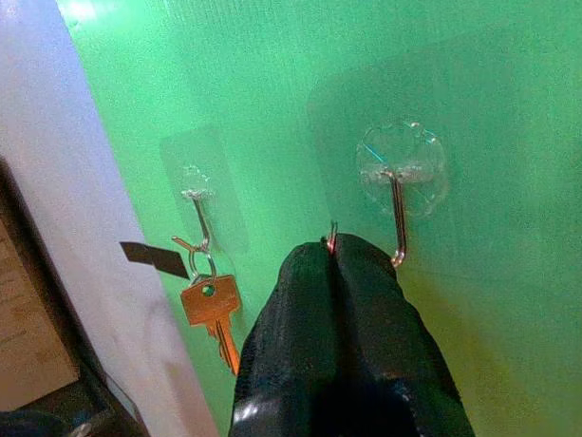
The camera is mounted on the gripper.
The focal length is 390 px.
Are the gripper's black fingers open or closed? The gripper looks closed, with its two fingers together.
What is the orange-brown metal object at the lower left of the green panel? It is a key.
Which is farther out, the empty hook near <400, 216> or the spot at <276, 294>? empty hook near <400, 216>
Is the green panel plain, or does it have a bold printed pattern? It is mostly plain green, with no bold printed pattern.
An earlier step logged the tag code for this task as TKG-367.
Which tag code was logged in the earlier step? The tag code logged earlier was TKG-367.
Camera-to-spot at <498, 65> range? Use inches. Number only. 2.7
